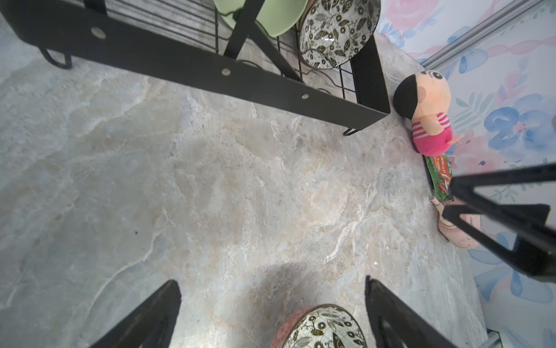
Sharing only one half of the picture, left or right, which half would mostly show the black dish rack at (170, 40)? left
Sorting the image centre and the black dish rack at (170, 40) by x ascending, which comes first, the centre or the object? the object
